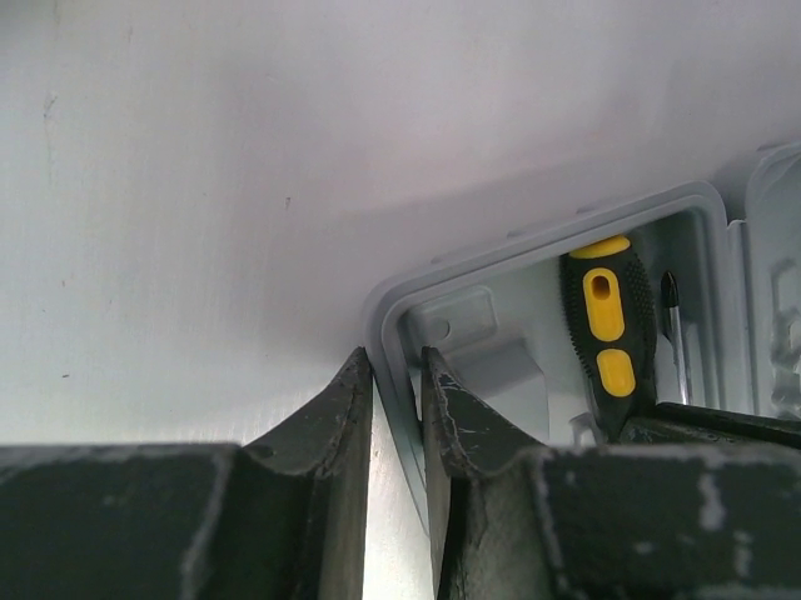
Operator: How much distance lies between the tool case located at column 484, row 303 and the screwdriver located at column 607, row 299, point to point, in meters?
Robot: 0.038 m.
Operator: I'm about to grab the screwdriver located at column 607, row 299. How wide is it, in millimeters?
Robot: 26 mm.
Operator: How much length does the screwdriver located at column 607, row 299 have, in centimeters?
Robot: 5.7 cm.
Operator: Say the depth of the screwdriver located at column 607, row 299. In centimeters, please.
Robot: 15.1 cm.
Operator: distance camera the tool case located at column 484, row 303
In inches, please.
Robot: 6.1 in.
